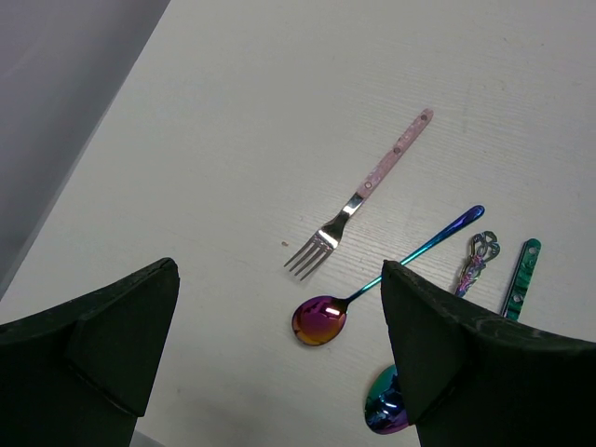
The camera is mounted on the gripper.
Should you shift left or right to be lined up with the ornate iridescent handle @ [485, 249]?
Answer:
Right
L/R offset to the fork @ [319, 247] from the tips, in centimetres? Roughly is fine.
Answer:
3 centimetres to the right
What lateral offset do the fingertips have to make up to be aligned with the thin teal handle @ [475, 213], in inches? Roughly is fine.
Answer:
7 inches to the right
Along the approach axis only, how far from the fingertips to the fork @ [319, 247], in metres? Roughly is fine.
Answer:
0.12 metres
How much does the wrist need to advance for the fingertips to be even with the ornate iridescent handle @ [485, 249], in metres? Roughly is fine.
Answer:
0.11 metres
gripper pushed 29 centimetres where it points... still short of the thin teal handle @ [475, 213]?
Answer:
No
